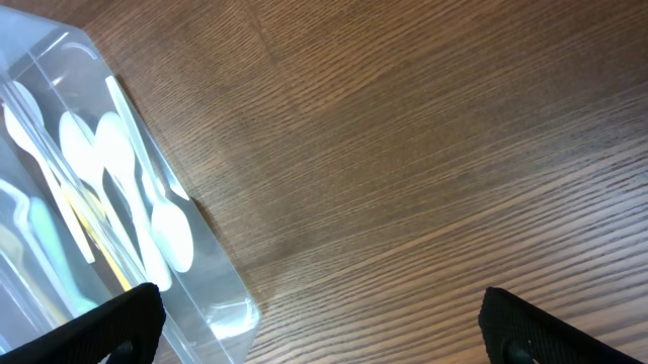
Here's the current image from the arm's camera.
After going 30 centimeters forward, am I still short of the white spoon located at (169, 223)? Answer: no
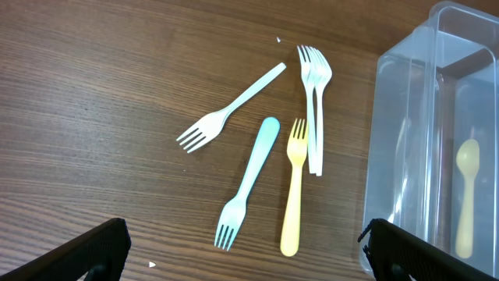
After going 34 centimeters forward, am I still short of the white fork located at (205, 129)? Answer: no
